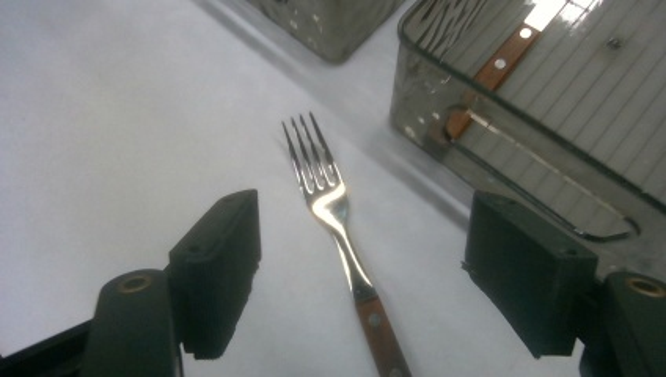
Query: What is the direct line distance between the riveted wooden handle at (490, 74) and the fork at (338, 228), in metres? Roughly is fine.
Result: ~0.13 m
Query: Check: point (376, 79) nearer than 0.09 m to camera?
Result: nope
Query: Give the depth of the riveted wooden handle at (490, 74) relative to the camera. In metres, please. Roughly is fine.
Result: ~0.21 m
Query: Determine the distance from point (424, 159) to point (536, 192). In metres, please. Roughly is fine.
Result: ~0.06 m
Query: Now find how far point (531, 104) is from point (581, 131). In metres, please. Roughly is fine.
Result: ~0.03 m
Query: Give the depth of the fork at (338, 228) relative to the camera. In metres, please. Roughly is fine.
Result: ~0.19 m
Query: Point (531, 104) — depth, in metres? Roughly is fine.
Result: ~0.20 m
